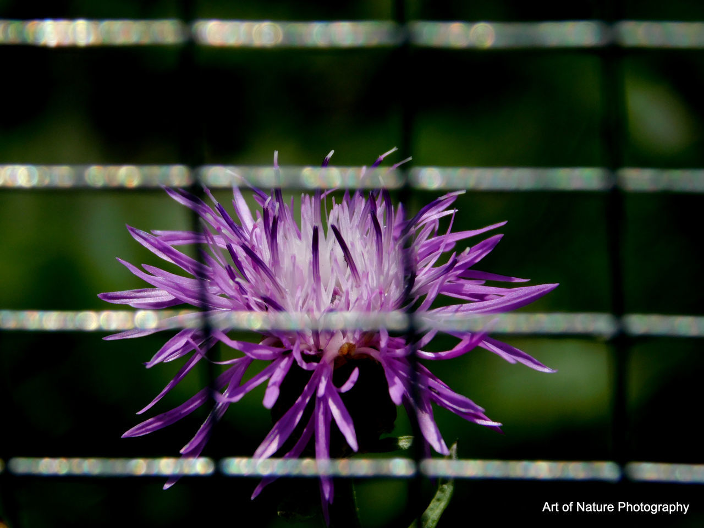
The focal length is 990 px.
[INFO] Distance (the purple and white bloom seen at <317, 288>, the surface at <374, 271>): 0.6 centimeters.
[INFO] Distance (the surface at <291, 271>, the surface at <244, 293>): 0.5 centimeters.
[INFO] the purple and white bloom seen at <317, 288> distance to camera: 8.7 centimeters.
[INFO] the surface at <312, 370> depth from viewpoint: 8.8 centimeters.
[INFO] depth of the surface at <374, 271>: 9.0 centimeters.
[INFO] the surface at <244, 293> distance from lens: 8.8 centimeters.
